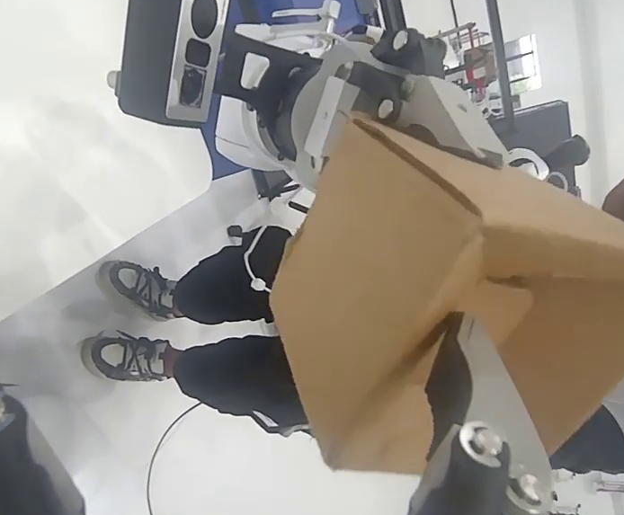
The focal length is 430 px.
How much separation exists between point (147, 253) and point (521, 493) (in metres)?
1.48

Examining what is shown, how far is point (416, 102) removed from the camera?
18.5 cm

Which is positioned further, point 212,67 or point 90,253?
point 90,253

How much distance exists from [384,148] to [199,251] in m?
1.61

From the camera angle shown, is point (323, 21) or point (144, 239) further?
point (144, 239)

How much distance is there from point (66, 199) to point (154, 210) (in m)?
0.12

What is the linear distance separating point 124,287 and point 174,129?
0.82m

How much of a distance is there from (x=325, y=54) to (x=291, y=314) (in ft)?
0.50

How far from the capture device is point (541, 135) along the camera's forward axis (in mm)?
3438

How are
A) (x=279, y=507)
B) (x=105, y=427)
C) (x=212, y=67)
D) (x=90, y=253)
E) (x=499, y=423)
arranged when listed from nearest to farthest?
(x=499, y=423), (x=212, y=67), (x=90, y=253), (x=105, y=427), (x=279, y=507)

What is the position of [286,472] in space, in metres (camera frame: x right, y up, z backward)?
(-0.116, -1.054, -2.032)

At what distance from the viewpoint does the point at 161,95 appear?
7.30 inches

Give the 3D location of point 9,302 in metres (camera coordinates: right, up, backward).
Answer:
(-0.256, -0.036, -0.326)

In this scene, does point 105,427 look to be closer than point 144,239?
Yes

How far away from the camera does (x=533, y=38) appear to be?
6.36m

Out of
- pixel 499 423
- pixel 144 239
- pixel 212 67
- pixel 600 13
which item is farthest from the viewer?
pixel 600 13

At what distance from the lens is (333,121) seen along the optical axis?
21.8cm

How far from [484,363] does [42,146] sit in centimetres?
42.4

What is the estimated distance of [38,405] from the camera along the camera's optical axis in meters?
0.67

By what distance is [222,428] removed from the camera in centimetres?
165.0

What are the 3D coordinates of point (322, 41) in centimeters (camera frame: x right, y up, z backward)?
(0.6, 12.8, -26.8)

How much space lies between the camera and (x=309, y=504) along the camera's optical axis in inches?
85.35

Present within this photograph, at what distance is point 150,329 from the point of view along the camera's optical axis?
1358 millimetres
